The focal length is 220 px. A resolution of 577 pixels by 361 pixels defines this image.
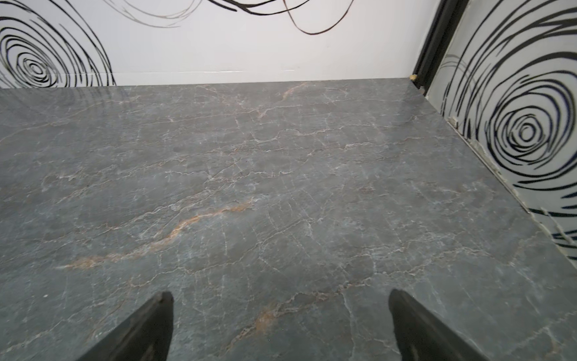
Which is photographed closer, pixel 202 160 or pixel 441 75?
pixel 202 160

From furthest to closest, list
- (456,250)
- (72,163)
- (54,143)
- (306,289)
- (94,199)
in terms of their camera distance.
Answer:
(54,143) > (72,163) > (94,199) > (456,250) > (306,289)

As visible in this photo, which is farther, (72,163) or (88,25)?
(88,25)

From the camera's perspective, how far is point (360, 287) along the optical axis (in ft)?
0.59

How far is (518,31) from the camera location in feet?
0.93

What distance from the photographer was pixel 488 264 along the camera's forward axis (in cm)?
19.4

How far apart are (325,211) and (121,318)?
0.19m

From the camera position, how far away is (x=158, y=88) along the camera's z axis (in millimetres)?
396

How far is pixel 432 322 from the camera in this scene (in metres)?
0.07

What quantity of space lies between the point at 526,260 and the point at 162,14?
562 mm

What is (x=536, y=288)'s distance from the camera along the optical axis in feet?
0.60

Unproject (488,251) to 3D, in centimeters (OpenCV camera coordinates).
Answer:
(17.6, 5.8, 20.2)

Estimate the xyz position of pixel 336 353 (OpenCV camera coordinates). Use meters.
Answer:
(0.032, 0.109, 0.153)

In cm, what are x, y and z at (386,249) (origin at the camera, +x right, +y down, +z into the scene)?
(8.7, 5.7, 20.2)

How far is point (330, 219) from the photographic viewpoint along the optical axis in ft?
0.72

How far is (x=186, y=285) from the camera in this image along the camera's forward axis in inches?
7.06

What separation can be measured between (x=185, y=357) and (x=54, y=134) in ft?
1.17

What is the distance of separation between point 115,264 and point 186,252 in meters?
0.06

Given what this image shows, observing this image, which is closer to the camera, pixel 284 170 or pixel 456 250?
pixel 456 250

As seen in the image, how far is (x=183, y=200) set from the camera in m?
0.23

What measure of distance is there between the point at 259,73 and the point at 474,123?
37.3 centimetres

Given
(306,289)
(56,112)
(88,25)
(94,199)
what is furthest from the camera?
(88,25)

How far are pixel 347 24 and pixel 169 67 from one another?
1.120 feet
